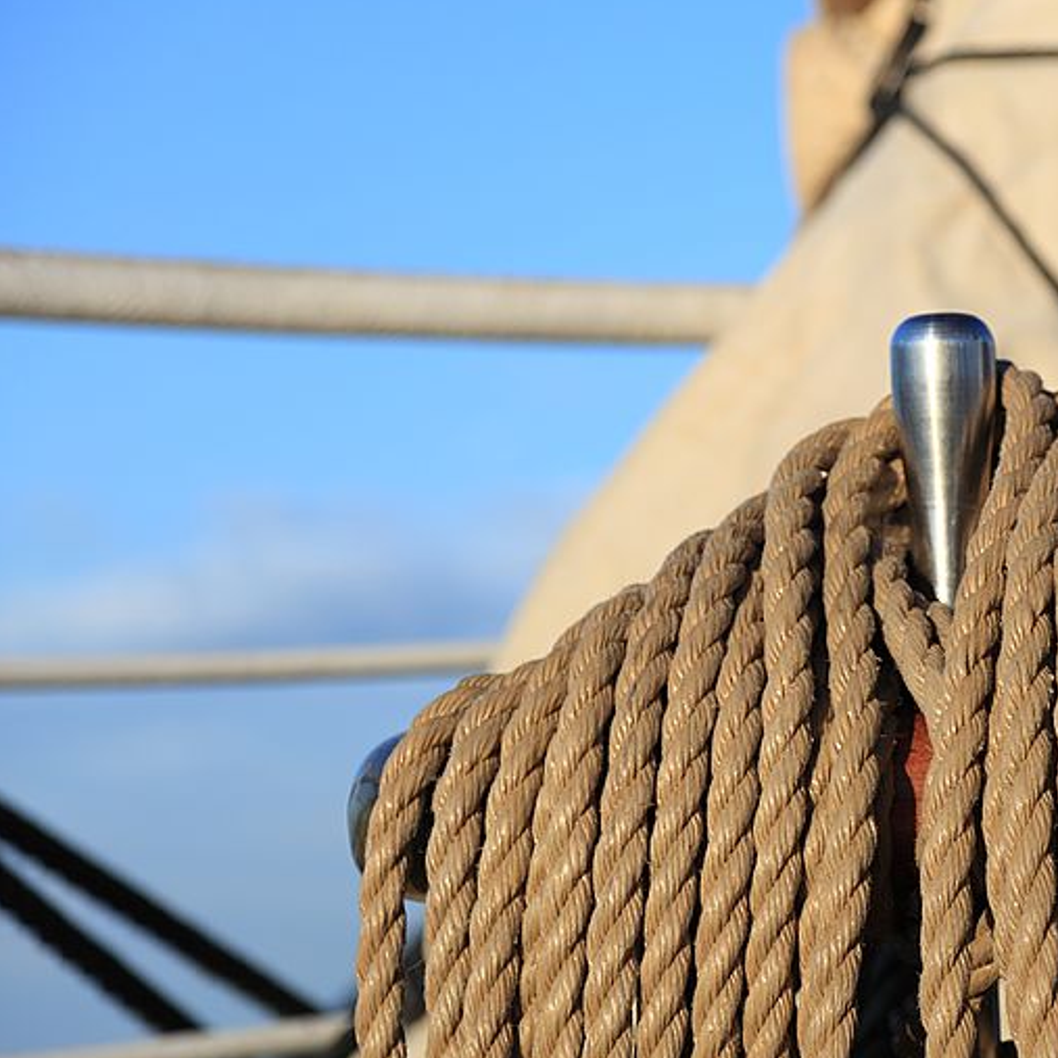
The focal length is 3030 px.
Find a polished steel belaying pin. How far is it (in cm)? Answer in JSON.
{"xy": [944, 435], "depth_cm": 92.0}
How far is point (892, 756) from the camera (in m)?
0.884
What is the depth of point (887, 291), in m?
1.512
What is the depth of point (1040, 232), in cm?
154.9
